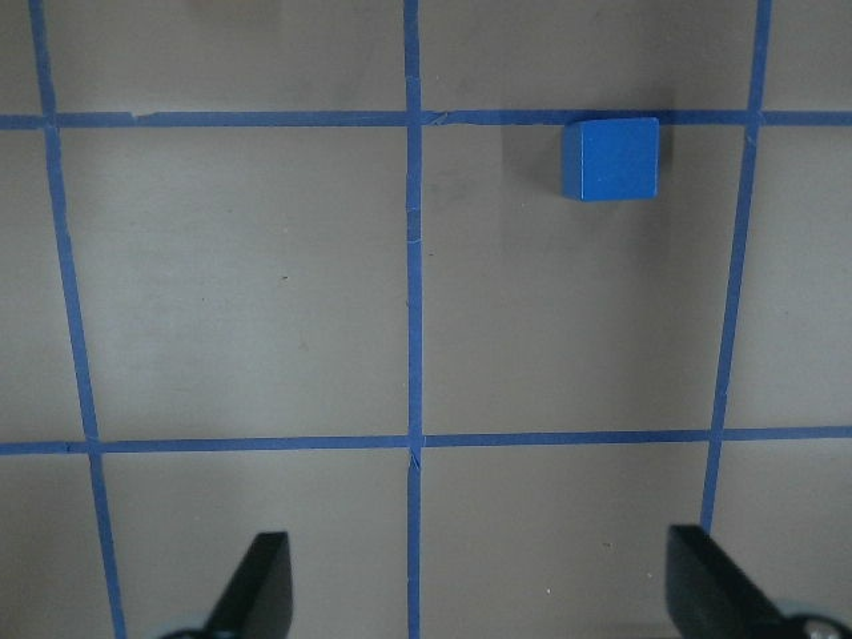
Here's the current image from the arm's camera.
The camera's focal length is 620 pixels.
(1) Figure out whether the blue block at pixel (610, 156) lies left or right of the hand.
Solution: right
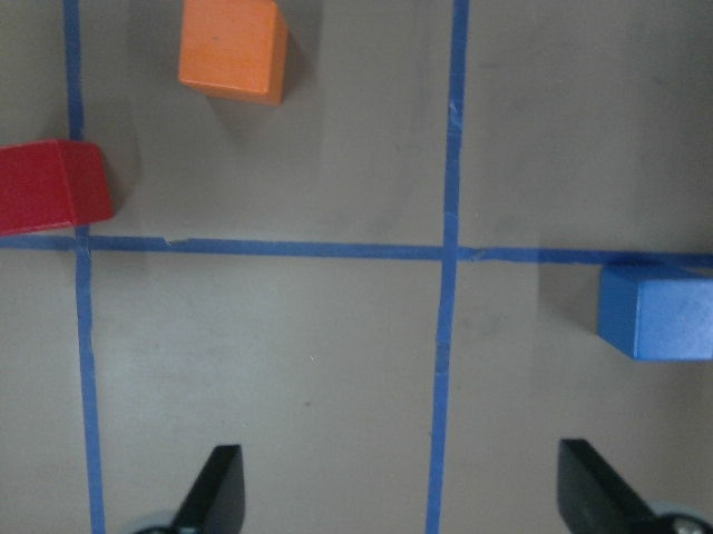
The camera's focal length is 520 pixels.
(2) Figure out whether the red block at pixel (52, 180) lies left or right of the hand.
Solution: left
